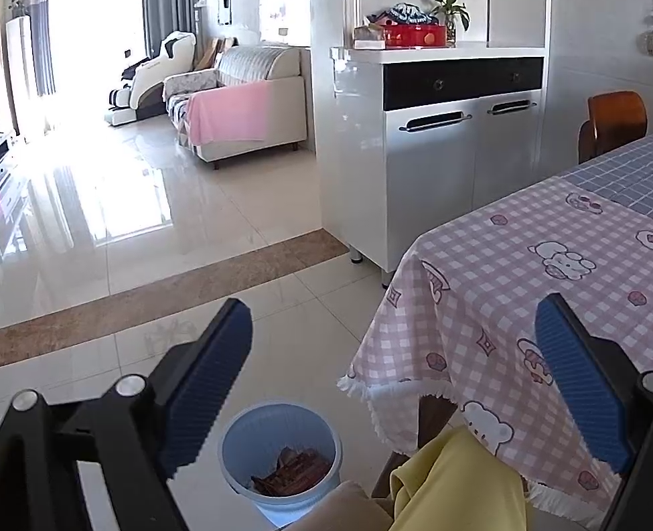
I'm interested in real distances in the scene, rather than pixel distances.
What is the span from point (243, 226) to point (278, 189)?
481 millimetres

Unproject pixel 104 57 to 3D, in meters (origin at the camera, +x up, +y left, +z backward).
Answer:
(2.643, 3.214, -4.598)

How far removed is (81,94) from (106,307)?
463.9 centimetres

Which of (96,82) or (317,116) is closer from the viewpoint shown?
(317,116)

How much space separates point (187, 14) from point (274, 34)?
2835mm

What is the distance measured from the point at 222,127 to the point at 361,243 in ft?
5.245

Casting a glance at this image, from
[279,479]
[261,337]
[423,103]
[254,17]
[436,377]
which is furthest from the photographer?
[254,17]

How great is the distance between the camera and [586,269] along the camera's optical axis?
0.387m

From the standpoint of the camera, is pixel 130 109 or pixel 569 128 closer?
pixel 569 128

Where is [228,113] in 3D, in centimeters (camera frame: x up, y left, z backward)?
(101.2, 70.0, -265.4)

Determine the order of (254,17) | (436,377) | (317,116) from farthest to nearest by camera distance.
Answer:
(254,17) > (317,116) > (436,377)

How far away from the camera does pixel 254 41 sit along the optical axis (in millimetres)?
3615

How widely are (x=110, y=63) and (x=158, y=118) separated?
1.361 meters

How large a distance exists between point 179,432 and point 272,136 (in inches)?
118.62

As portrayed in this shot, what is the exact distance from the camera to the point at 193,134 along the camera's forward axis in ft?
8.659

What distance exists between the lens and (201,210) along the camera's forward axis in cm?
231.1

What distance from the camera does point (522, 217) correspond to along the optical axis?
1.620ft

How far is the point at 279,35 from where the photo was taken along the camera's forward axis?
10.340 ft

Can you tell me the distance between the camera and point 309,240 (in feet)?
6.386

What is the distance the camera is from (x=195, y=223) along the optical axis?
217.7 centimetres

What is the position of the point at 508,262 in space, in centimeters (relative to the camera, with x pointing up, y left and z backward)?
(-0.1, -19.6, -41.8)

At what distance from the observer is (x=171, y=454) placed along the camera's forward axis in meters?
0.076

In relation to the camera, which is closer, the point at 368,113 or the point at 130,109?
the point at 368,113
